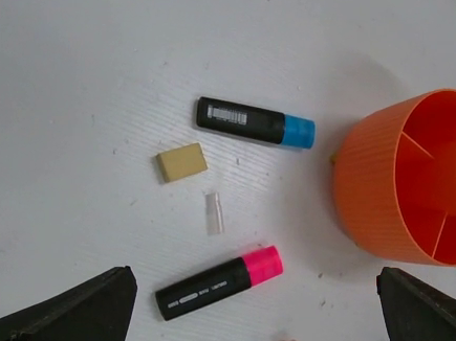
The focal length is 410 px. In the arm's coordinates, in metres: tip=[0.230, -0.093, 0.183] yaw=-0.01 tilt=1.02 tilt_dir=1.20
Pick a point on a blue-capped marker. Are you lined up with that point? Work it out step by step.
Blue-capped marker: pixel (244, 120)
Going straight down, the gripper lands at: (145, 260)
Error right in the picture ≈ 0.073 m
Error up in the picture ≈ 0.110 m
Picture right, in the arm's axes = (cos(yaw), sin(yaw)) = (cos(-0.01), sin(-0.01)) = (1.000, -0.010)
Picture up, in the arm's axes = (-sin(yaw), cos(yaw)) = (0.010, 1.000)
Move = error right × picture right + error up × picture up = 0.073 × (1.000, -0.010) + 0.110 × (0.010, 1.000) = (0.074, 0.109) m
New position = tip + move = (0.230, -0.093) + (0.074, 0.109) = (0.304, 0.016) m
Length of the move = √(0.074² + 0.109²) = 0.132 m
Lined up (within 0.02 m)? 0.132 ≥ 0.02, so no
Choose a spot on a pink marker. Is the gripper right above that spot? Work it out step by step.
Pink marker: pixel (210, 287)
Going straight down, the gripper lands at: (145, 260)
Error right in the picture ≈ 0.045 m
Error up in the picture ≈ -0.022 m
Picture right, in the arm's axes = (cos(yaw), sin(yaw)) = (cos(-0.01), sin(-0.01)) = (1.000, -0.010)
Picture up, in the arm's axes = (-sin(yaw), cos(yaw)) = (0.010, 1.000)
Move = error right × picture right + error up × picture up = 0.045 × (1.000, -0.010) + (-0.022) × (0.010, 1.000) = (0.045, -0.022) m
New position = tip + move = (0.230, -0.093) + (0.045, -0.022) = (0.275, -0.115) m
Length of the move = √(0.045² + (-0.022)²) = 0.050 m
Lined up (within 0.02 m)? 0.050 ≥ 0.02, so no
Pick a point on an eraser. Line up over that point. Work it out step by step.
Eraser: pixel (179, 162)
Going straight down, the gripper lands at: (145, 260)
Error right in the picture ≈ 0.021 m
Error up in the picture ≈ 0.072 m
Picture right, in the arm's axes = (cos(yaw), sin(yaw)) = (cos(-0.01), sin(-0.01)) = (1.000, -0.010)
Picture up, in the arm's axes = (-sin(yaw), cos(yaw)) = (0.010, 1.000)
Move = error right × picture right + error up × picture up = 0.021 × (1.000, -0.010) + 0.072 × (0.010, 1.000) = (0.022, 0.072) m
New position = tip + move = (0.230, -0.093) + (0.022, 0.072) = (0.252, -0.021) m
Length of the move = √(0.022² + 0.072²) = 0.075 m
Lined up before the move (within 0.02 m)? 0.075 ≥ 0.02, so no
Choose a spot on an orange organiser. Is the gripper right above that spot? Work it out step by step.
Orange organiser: pixel (421, 180)
Going straight down, the gripper lands at: (145, 260)
Error right in the picture ≈ 0.197 m
Error up in the picture ≈ 0.061 m
Picture right, in the arm's axes = (cos(yaw), sin(yaw)) = (cos(-0.01), sin(-0.01)) = (1.000, -0.010)
Picture up, in the arm's axes = (-sin(yaw), cos(yaw)) = (0.010, 1.000)
Move = error right × picture right + error up × picture up = 0.197 × (1.000, -0.010) + 0.061 × (0.010, 1.000) = (0.198, 0.059) m
New position = tip + move = (0.230, -0.093) + (0.198, 0.059) = (0.428, -0.034) m
Length of the move = √(0.198² + 0.059²) = 0.207 m
Lined up (within 0.02 m)? 0.207 ≥ 0.02, so no
